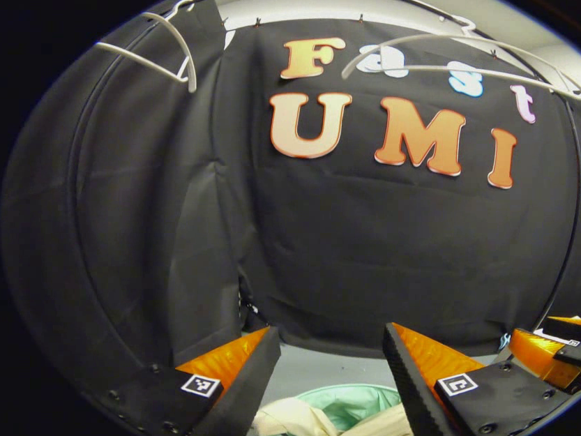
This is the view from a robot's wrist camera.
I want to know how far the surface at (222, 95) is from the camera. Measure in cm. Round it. Roughly 84 centimeters.
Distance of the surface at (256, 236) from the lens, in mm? Roughly 1020 millimeters.
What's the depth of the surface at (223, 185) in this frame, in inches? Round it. Roughly 37 inches.
